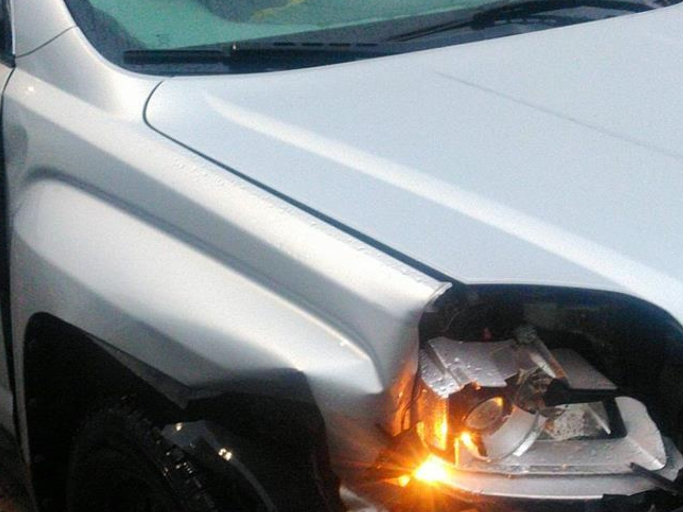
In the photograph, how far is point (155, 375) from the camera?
216 cm

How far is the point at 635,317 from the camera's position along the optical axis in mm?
1821

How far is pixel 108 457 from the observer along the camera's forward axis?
2.34 meters

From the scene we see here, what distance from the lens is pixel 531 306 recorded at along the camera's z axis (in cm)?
185

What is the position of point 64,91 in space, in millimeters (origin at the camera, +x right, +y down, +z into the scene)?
(-504, -300, 2464)

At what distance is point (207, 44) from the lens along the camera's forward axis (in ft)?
8.35

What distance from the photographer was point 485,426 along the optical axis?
1824 mm

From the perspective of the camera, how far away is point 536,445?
1828 millimetres

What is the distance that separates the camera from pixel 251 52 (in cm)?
253

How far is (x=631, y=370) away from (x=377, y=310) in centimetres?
37

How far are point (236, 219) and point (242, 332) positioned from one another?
0.18 meters

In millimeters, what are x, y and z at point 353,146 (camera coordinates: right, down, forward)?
(20, -177, 2179)

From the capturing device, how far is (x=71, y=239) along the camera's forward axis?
2360mm

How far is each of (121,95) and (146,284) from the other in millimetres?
388

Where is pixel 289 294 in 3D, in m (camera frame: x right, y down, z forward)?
(-0.08, 0.06, 1.97)
